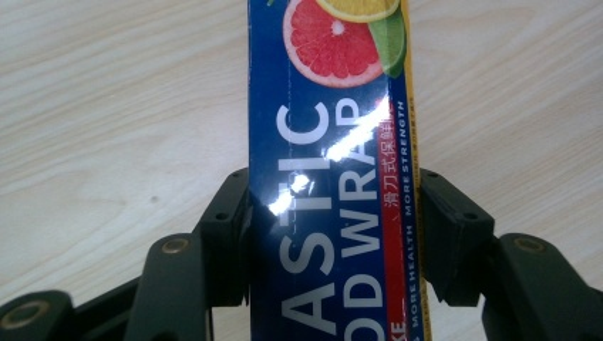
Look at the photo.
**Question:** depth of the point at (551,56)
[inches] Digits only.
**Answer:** 6.7

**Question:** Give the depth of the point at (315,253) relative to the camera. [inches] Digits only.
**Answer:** 2.8

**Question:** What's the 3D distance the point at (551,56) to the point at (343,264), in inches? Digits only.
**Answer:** 7.2

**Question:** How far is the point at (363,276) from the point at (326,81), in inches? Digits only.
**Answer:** 1.9

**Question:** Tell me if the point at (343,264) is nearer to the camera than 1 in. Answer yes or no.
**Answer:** no

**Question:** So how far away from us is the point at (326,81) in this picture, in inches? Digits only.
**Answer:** 3.1

